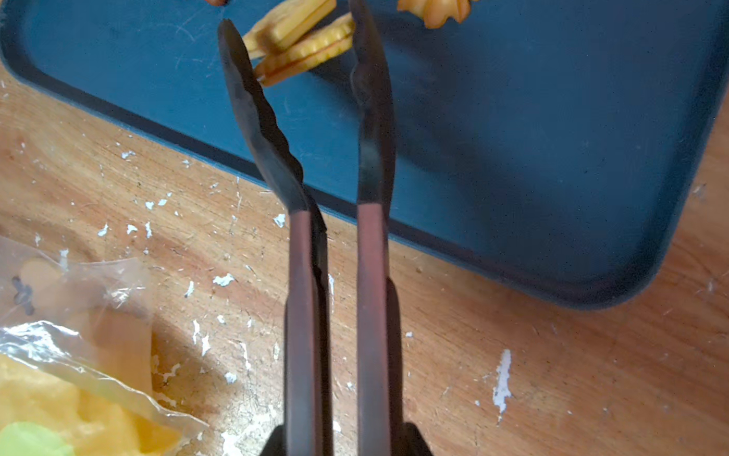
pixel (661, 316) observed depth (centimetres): 18
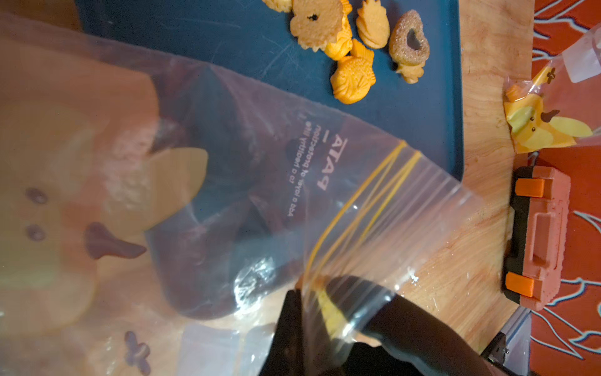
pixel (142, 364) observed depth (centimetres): 13
